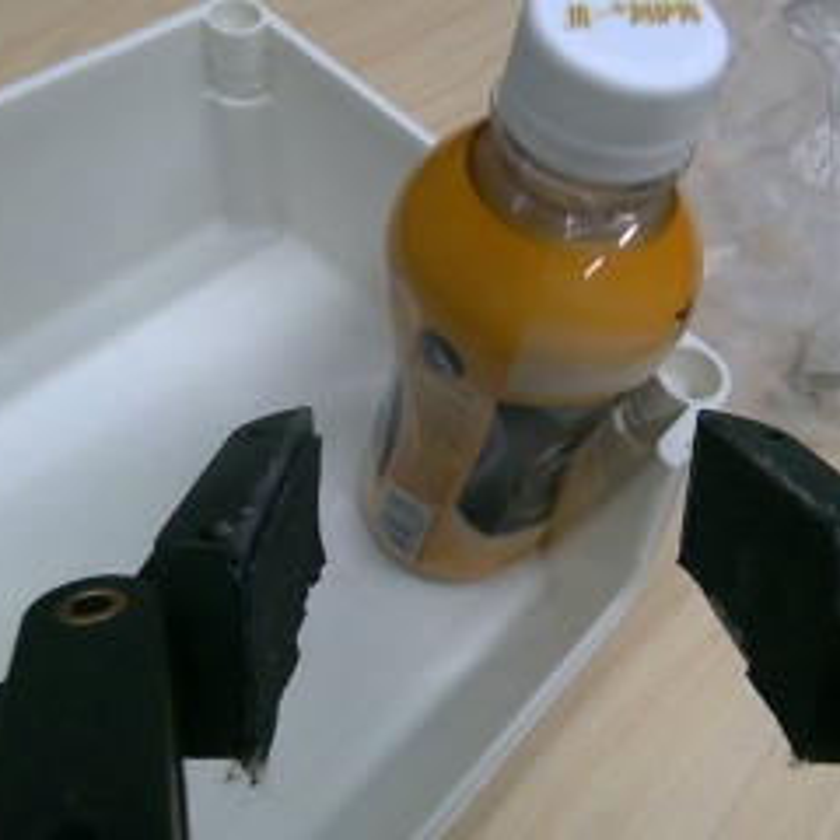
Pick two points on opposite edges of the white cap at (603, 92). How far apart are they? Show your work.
True size ≈ 2.9 cm
Endpoints: (498, 92), (712, 92)
Apparent size = 712 − 498 = 214 px
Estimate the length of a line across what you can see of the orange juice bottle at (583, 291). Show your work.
True size ≈ 5.1 cm
Endpoints: (391, 269), (690, 304)
Apparent size = √((690 − 391)² + (304 − 269)²) = 301 px
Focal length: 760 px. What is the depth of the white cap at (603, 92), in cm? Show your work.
Distance from the camera = focal length × true size / apparent size = 760 × 2.9 / 214 = 10.3 cm
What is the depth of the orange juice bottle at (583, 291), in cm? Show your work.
Distance from the camera = focal length × true size / apparent size = 760 × 5.1 / 301 = 12.9 cm
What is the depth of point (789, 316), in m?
0.256
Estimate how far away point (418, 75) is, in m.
0.348
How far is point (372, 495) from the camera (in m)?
0.216
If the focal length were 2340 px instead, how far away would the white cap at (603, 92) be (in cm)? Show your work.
Distance from the camera = focal length × true size / apparent size = 2340 × 2.9 / 214 = 31.7 cm
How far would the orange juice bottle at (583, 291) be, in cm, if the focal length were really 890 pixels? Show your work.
Distance from the camera = focal length × true size / apparent size = 890 × 5.1 / 301 = 15.1 cm
